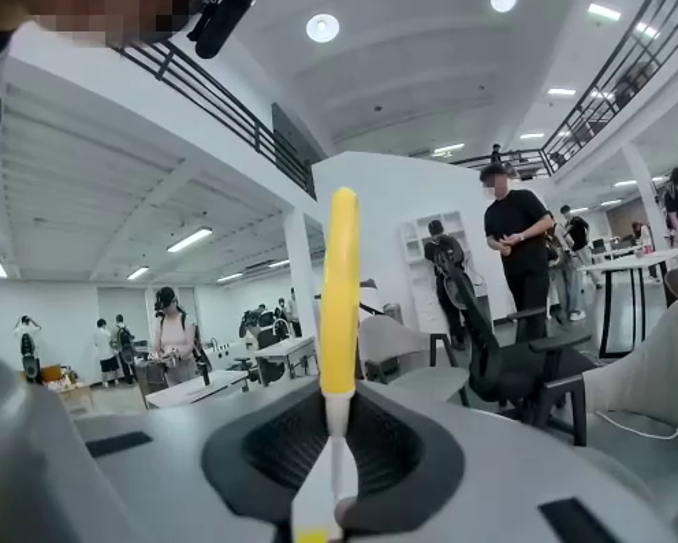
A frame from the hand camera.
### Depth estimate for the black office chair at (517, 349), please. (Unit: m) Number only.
0.795

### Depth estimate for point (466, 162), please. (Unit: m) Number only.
4.156

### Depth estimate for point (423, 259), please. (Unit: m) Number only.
2.900

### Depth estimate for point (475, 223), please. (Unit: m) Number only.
2.755

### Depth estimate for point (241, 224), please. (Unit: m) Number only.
3.676

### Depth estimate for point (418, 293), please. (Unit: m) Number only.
2.841

